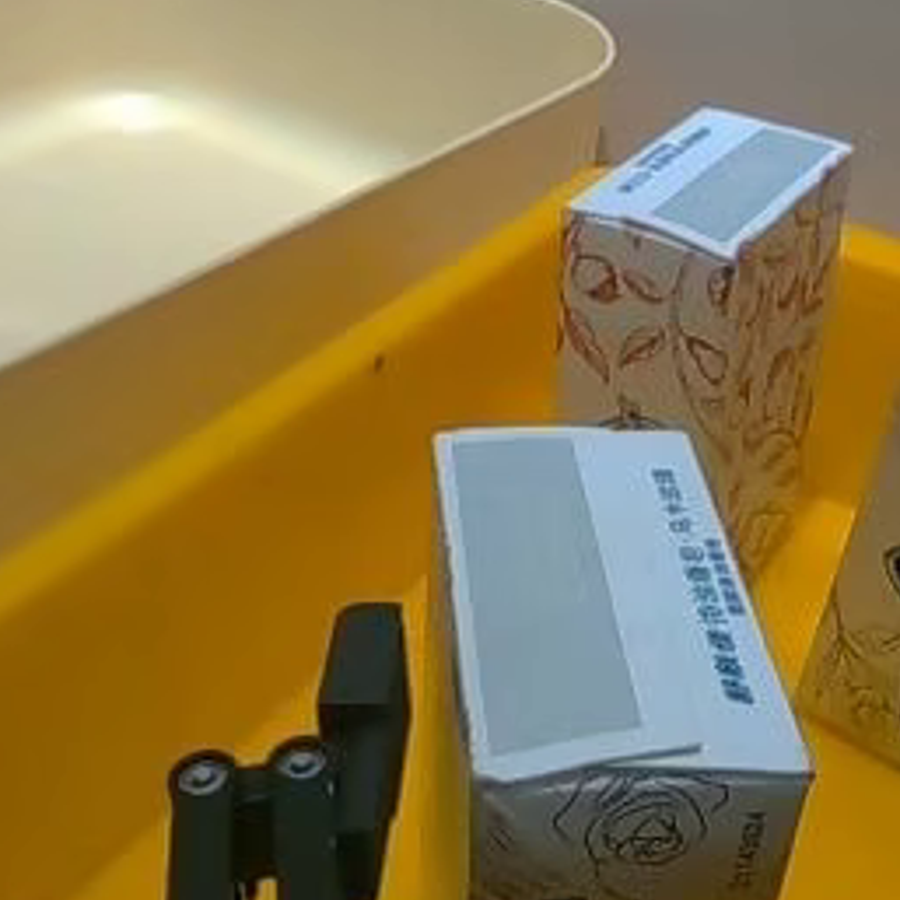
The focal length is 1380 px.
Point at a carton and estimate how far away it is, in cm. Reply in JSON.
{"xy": [635, 772], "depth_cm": 13.9}
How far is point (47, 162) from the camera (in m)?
0.48
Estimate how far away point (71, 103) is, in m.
0.51
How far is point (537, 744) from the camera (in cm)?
14.0
